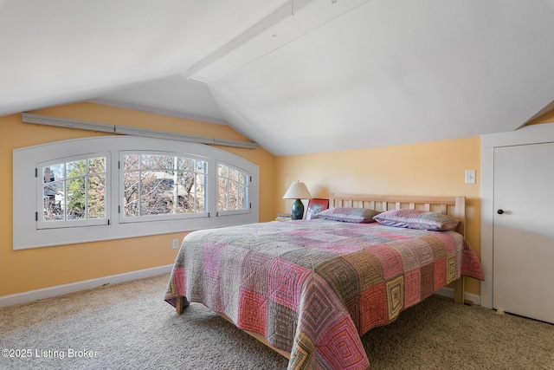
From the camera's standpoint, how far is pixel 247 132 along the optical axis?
443 cm

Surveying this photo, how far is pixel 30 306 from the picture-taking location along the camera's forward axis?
2646 mm

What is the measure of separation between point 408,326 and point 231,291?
1.50 metres

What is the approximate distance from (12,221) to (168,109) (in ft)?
6.59

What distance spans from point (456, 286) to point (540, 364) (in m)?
1.00

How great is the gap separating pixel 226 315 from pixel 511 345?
2.05 metres

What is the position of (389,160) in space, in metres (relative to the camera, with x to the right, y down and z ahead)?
(1.36, -0.29, 3.41)

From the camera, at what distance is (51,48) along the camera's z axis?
56.9 inches

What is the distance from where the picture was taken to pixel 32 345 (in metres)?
1.98

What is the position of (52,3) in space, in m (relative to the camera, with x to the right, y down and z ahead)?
(-0.84, -0.68, 1.05)

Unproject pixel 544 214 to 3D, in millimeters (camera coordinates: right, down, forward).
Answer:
(2265, 249, 2379)

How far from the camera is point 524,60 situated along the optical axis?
1.95 meters

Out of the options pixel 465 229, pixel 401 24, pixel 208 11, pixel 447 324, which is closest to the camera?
pixel 208 11

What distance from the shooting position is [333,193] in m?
3.93

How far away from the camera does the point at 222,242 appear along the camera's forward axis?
207 centimetres

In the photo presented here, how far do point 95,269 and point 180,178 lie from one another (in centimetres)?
146

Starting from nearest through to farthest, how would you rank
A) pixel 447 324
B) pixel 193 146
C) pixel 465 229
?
pixel 447 324 → pixel 465 229 → pixel 193 146

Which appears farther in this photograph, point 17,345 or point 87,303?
point 87,303

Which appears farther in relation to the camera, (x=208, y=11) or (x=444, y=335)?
(x=444, y=335)

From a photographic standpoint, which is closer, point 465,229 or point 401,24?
point 401,24

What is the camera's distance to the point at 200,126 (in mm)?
4078

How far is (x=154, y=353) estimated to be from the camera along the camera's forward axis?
1.89 m

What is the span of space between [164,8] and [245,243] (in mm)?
1450
